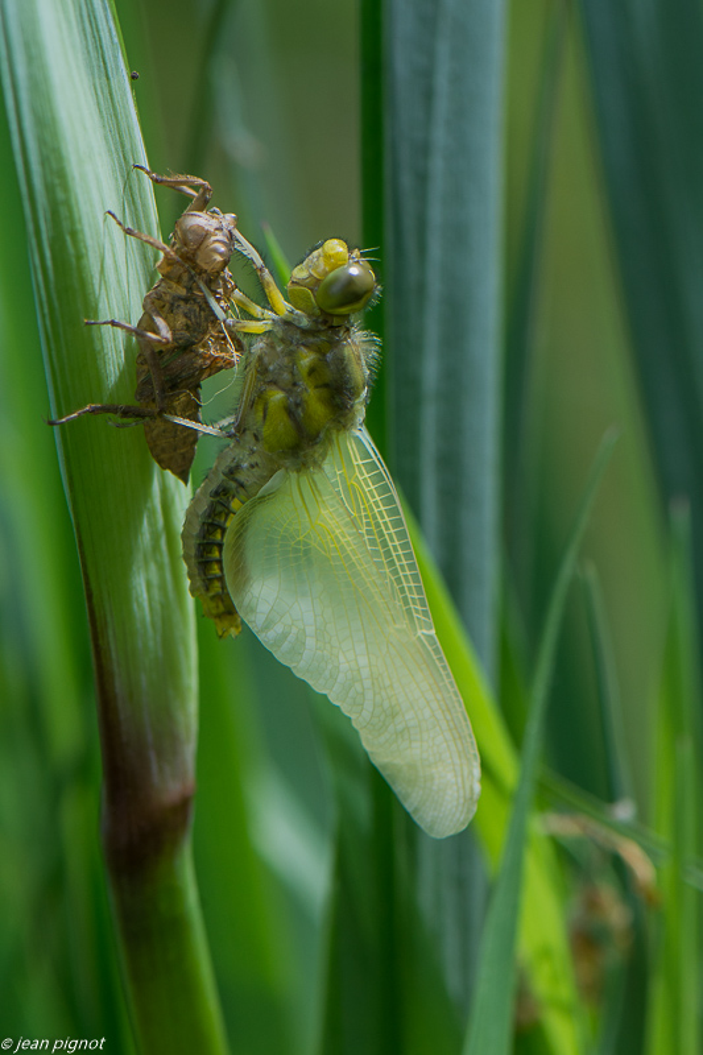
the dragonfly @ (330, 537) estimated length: 0.043 metres
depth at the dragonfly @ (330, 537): 0.091 metres
